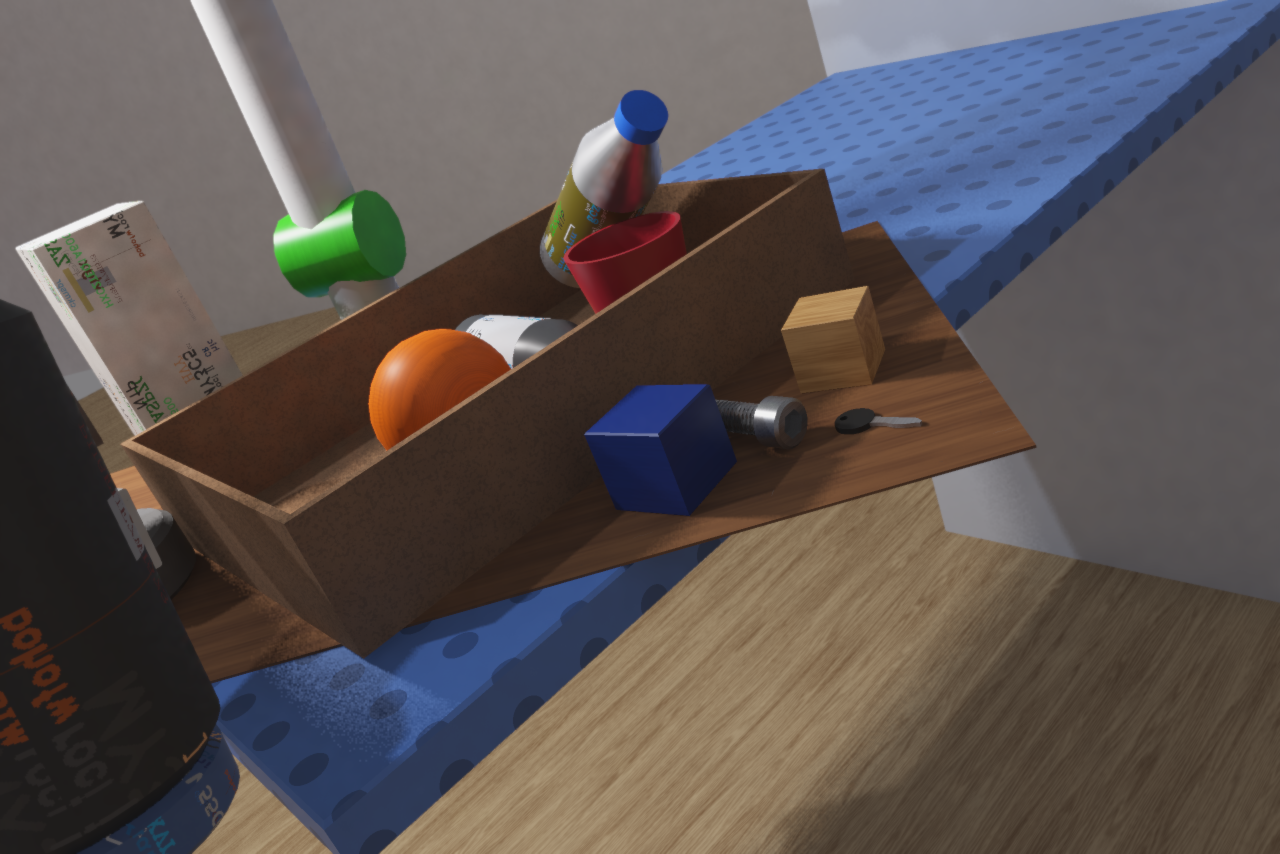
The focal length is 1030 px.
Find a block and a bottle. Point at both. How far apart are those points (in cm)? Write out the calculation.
Block: pixel (662, 448), depth ≈ 45.5 cm
Bottle: pixel (607, 178), depth ≈ 63.5 cm
Gap across the image ≈ 16.6 cm
Depth gap = 63.5 - 45.5 = 18.0 cm
Distance = sqrt(gap across the image^2 + depth gap^2) = sqrt(16.6^2 + 18.0^2) = 24.5 cm
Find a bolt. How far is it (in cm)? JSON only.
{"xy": [767, 420], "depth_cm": 48.4}
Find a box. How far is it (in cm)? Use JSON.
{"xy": [131, 312], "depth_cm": 66.8}
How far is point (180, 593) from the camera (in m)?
0.590
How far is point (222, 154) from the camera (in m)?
4.153
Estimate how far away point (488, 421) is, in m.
0.489
